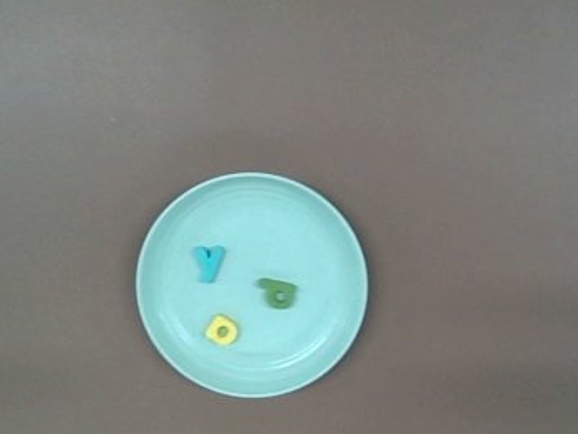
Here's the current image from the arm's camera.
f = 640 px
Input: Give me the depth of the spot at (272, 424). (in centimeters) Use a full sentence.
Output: The range from the camera to the spot at (272, 424) is 59.1 centimeters.
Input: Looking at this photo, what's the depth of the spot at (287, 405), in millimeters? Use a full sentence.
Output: The spot at (287, 405) is at a depth of 588 millimeters.
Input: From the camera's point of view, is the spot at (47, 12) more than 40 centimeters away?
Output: Yes.
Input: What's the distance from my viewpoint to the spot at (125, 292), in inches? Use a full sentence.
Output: The estimated depth of the spot at (125, 292) from the camera is 23.0 inches.
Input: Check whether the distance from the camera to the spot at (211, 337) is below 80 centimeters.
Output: Yes.
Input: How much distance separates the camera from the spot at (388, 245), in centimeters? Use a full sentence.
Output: From where the picture was taken, the spot at (388, 245) is about 56.7 centimeters away.
